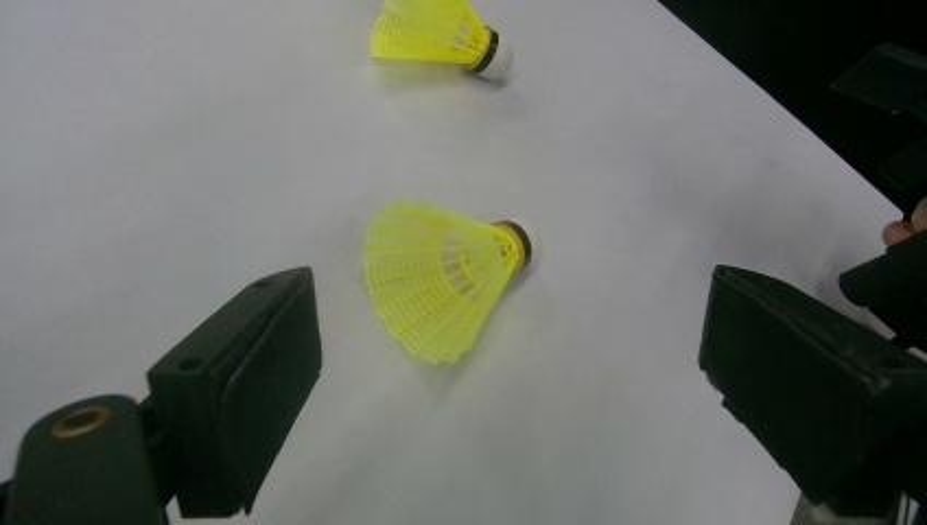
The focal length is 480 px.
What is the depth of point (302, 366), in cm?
8.7
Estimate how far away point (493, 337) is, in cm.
22.0
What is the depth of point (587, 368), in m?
0.23
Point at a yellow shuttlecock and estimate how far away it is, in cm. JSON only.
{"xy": [423, 239], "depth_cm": 20.1}
